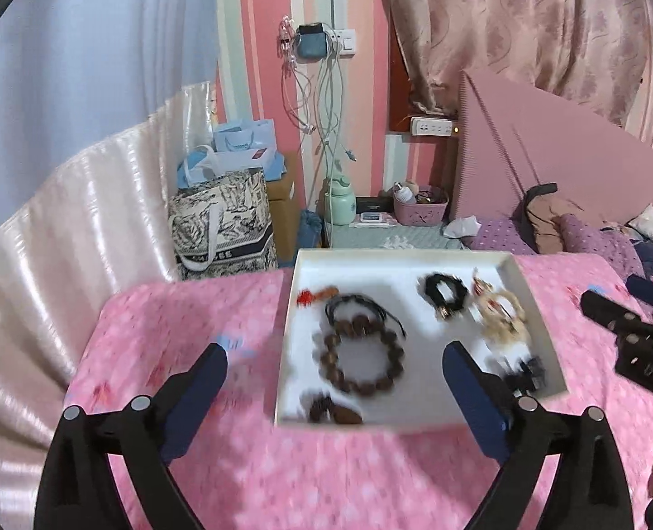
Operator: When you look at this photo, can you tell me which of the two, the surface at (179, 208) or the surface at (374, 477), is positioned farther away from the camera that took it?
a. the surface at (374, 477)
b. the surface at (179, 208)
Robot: b
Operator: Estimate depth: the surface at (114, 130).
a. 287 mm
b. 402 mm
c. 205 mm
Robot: a
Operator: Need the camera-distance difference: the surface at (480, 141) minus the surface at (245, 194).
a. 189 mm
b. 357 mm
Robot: a
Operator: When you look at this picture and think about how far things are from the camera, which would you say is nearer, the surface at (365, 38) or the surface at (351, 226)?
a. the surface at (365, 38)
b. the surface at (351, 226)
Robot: a
